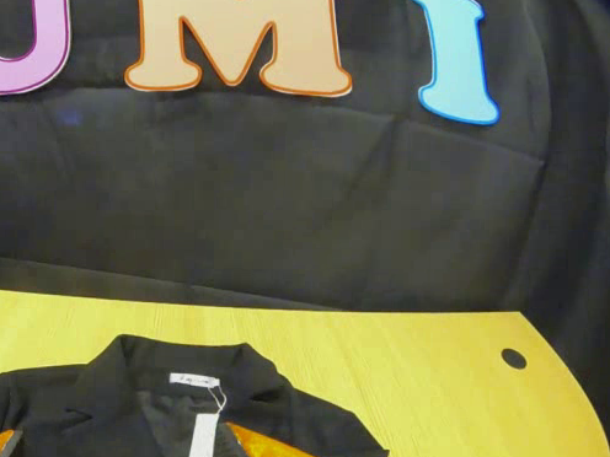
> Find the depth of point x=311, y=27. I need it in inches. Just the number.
23.5
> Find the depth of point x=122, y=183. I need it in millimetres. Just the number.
625
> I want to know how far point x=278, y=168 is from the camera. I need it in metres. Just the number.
0.661
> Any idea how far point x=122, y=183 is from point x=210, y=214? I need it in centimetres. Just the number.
16.0
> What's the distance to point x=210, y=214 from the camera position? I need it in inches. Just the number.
26.2
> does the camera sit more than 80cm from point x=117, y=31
No.
